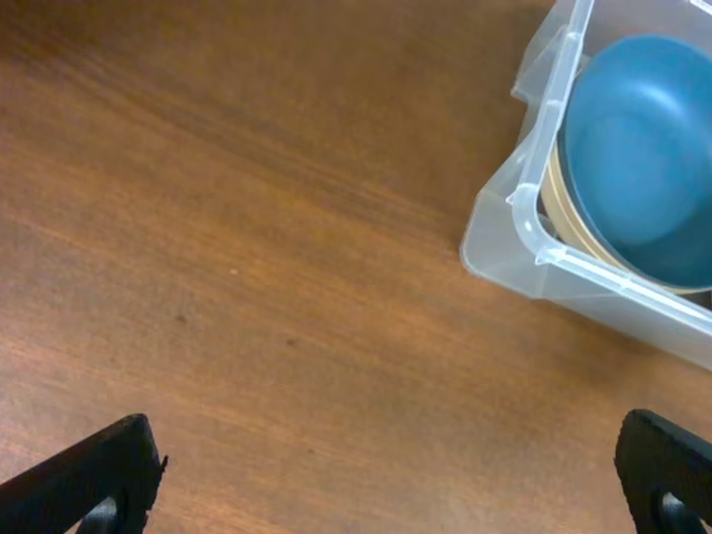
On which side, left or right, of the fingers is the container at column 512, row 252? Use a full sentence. To center on the container at column 512, row 252, the arm must translate right.
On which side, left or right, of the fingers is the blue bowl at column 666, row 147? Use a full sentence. To center on the blue bowl at column 666, row 147, the arm must translate right.
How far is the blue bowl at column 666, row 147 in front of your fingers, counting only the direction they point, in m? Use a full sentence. The remaining forward travel before the fingers are even with the blue bowl at column 666, row 147 is 0.355 meters.
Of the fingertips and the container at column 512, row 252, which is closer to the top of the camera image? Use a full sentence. The container at column 512, row 252 is nearer the top of the camera image than the fingertips.
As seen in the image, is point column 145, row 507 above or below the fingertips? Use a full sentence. In the image, point column 145, row 507 is below the fingertips.
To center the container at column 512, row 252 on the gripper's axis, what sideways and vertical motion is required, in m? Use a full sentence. The sideways and vertical offset from the gripper's axis to the container at column 512, row 252 is 0.079 meters right and 0.059 meters down.
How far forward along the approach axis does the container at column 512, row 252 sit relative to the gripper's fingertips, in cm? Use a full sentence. Counting only the direction the gripper points, the container at column 512, row 252 is ahead of the jaw tips by 21.8 centimeters.
